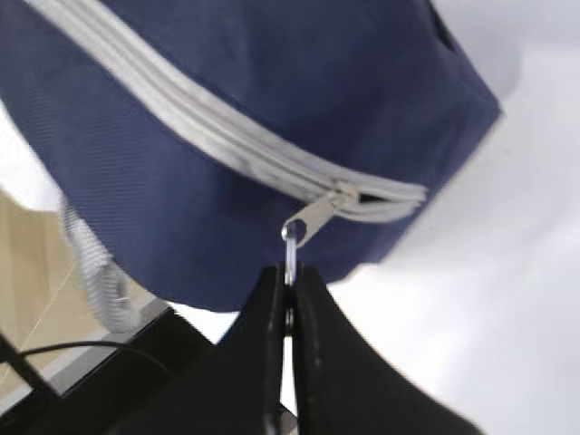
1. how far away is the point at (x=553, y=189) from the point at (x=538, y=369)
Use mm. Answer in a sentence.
Going straight from the point at (x=538, y=369) to the point at (x=553, y=189) covers 120 millimetres.
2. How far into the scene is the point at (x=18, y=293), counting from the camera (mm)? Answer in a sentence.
In this image, the depth of the point at (x=18, y=293) is roughly 1385 millimetres.
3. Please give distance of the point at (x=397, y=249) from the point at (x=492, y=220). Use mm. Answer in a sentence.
The point at (x=397, y=249) and the point at (x=492, y=220) are 68 millimetres apart.
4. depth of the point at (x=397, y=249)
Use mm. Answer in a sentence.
The depth at the point at (x=397, y=249) is 327 millimetres.
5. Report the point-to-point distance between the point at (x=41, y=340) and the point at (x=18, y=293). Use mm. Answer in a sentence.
The point at (x=41, y=340) and the point at (x=18, y=293) are 163 millimetres apart.
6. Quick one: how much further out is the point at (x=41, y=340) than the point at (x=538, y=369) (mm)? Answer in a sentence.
In this image, the point at (x=41, y=340) is behind the point at (x=538, y=369) by roughly 1065 millimetres.
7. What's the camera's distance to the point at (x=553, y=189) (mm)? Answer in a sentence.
The point at (x=553, y=189) has a depth from the camera of 301 millimetres.
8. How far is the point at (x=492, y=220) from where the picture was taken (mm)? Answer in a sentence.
The distance from the camera to the point at (x=492, y=220) is 311 millimetres.
